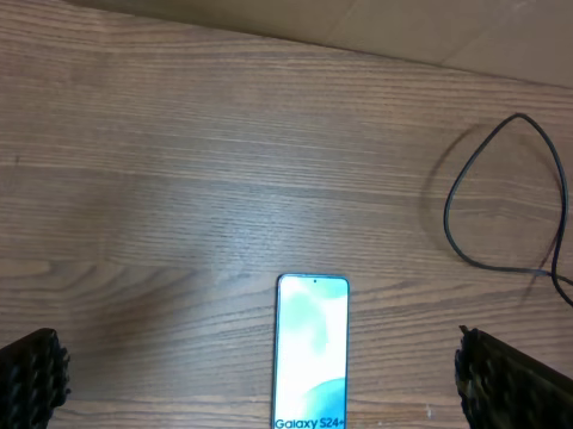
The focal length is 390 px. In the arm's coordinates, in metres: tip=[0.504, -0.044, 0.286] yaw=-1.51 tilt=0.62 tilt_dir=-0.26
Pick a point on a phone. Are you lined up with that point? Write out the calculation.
Phone: pixel (312, 302)
Spot straight below the gripper: (182, 285)
Offset right in the picture ≈ 0.128 m
Offset up in the picture ≈ -0.016 m
Picture right, in the arm's axes = (cos(yaw), sin(yaw)) = (cos(-1.51), sin(-1.51)) = (0.061, -0.998)
Picture up, in the arm's axes = (-sin(yaw), cos(yaw)) = (0.998, 0.061)
Move = offset right · picture right + offset up · picture up = 0.128 · (0.061, -0.998) + (-0.016) · (0.998, 0.061) = (-0.008, -0.129) m
Goal = tip + move = (0.504, -0.044) + (-0.008, -0.129) = (0.496, -0.173) m
Distance to move = √((-0.008)² + (-0.129)²) = 0.129 m
Lined up (within 0.02 m)? 0.129 ≥ 0.02, so no
